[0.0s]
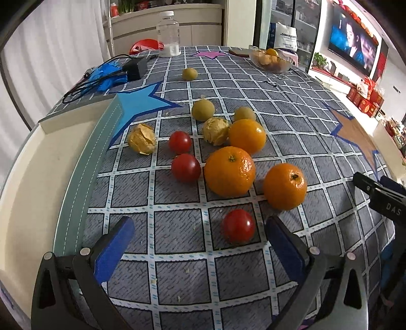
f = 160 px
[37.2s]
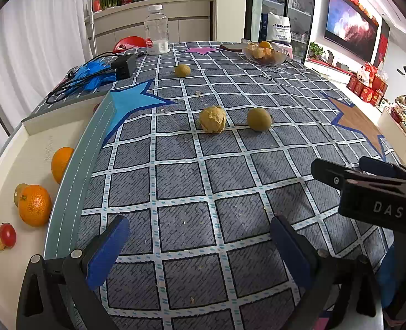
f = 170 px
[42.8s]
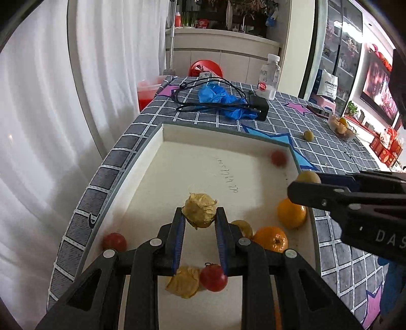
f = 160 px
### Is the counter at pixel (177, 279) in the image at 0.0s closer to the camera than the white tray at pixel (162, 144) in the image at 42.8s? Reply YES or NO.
YES

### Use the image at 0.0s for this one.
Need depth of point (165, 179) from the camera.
135 mm

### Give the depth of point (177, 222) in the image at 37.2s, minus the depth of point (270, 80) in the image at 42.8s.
-281 mm

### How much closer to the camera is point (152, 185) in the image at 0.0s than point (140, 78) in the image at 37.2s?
147 mm

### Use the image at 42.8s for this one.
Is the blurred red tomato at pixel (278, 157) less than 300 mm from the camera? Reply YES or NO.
YES

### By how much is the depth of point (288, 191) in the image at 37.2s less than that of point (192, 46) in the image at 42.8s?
986 mm

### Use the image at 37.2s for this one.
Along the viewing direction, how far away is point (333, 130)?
192 mm

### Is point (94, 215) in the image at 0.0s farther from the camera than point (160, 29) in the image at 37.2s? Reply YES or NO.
NO

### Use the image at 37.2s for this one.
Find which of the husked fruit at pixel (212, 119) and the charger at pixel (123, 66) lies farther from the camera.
The charger

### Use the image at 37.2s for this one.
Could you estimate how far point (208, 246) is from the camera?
104 mm

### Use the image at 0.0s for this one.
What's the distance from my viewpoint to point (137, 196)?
126 mm

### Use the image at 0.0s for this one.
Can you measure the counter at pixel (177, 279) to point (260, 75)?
375 mm

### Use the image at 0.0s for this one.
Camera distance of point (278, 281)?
84 mm

